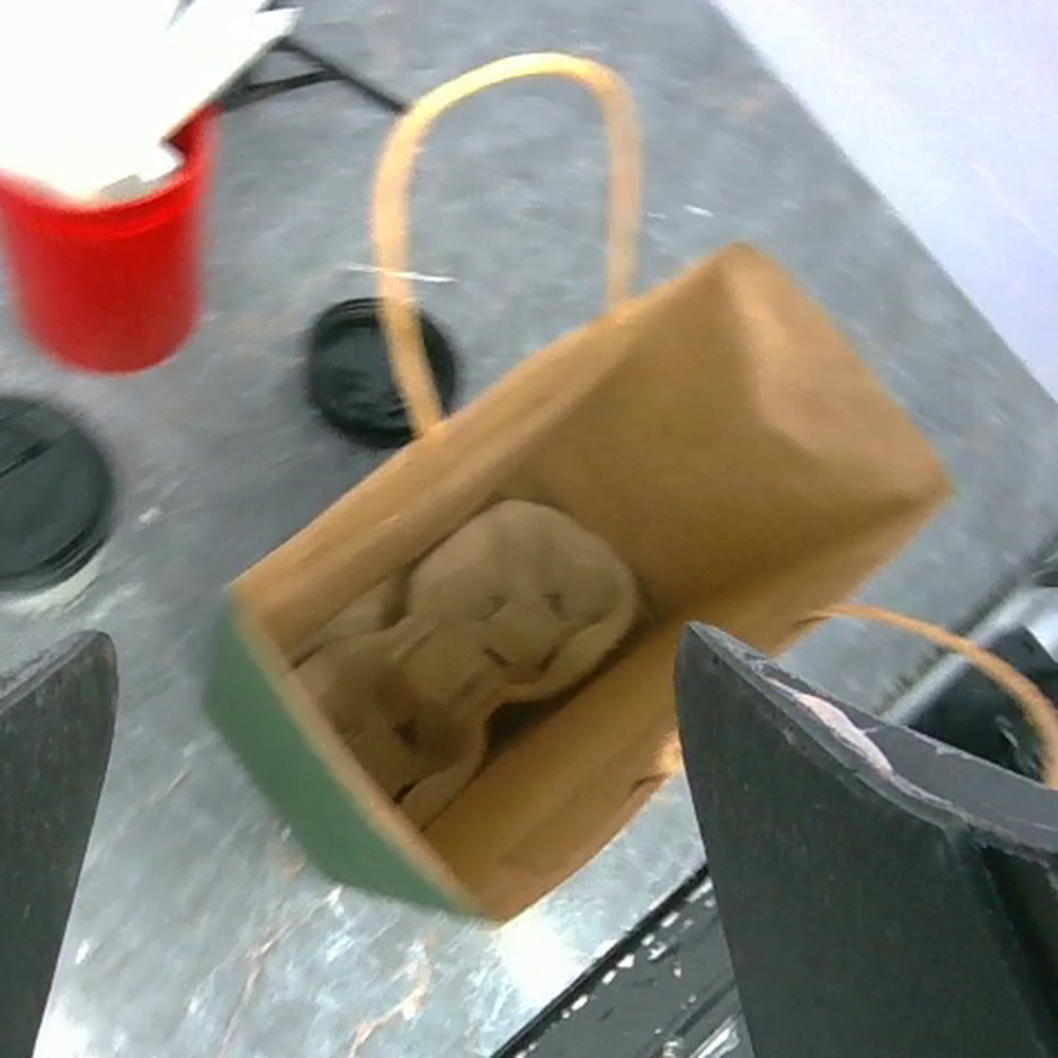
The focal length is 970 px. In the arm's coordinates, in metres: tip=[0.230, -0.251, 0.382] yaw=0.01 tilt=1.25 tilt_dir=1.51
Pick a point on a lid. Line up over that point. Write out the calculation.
Lid: pixel (3, 467)
Going straight down, the gripper lands at: (251, 824)
Offset right in the picture ~ -0.117 m
Offset up in the picture ~ 0.133 m
Picture right, in the arm's axes = (cos(yaw), sin(yaw)) = (cos(0.01), sin(0.01)) = (1.000, 0.010)
Picture up, in the arm's axes = (-sin(yaw), cos(yaw)) = (-0.010, 1.000)
Move = offset right * picture right + offset up * picture up = -0.117 * (1.000, 0.010) + 0.133 * (-0.010, 1.000) = (-0.118, 0.132) m
New position = tip + move = (0.230, -0.251) + (-0.118, 0.132) = (0.112, -0.119) m
Length of the move = sqrt((-0.118)**2 + 0.132**2) = 0.177 m
Lined up already (within 0.02 m)? 0.177 >= 0.02, so no
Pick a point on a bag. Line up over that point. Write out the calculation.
Bag: pixel (699, 427)
Going straight down, the gripper lands at: (251, 824)
Offset right in the picture ~ 0.156 m
Offset up in the picture ~ 0.137 m
Picture right, in the arm's axes = (cos(yaw), sin(yaw)) = (cos(0.01), sin(0.01)) = (1.000, 0.010)
Picture up, in the arm's axes = (-sin(yaw), cos(yaw)) = (-0.010, 1.000)
Move = offset right * picture right + offset up * picture up = 0.156 * (1.000, 0.010) + 0.137 * (-0.010, 1.000) = (0.155, 0.139) m
New position = tip + move = (0.230, -0.251) + (0.155, 0.139) = (0.385, -0.112) m
Length of the move = sqrt(0.155**2 + 0.139**2) = 0.208 m
Lined up already (within 0.02 m)? 0.208 >= 0.02, so no
